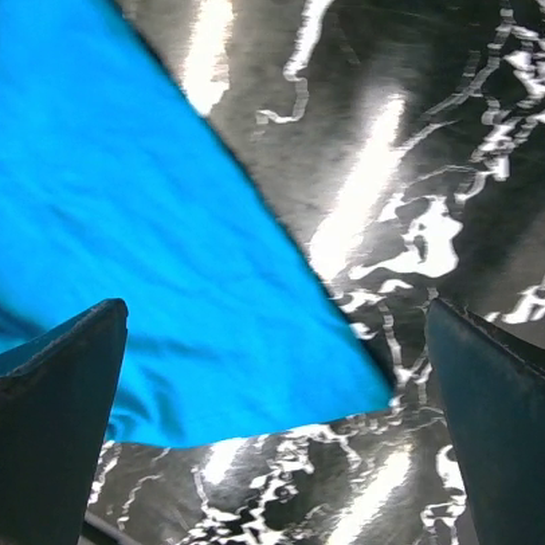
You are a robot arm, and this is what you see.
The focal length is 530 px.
- lateral correction for the teal cloth at [40, 179]: Left by 13.3 cm.
- depth of the teal cloth at [40, 179]: 29.6 cm.
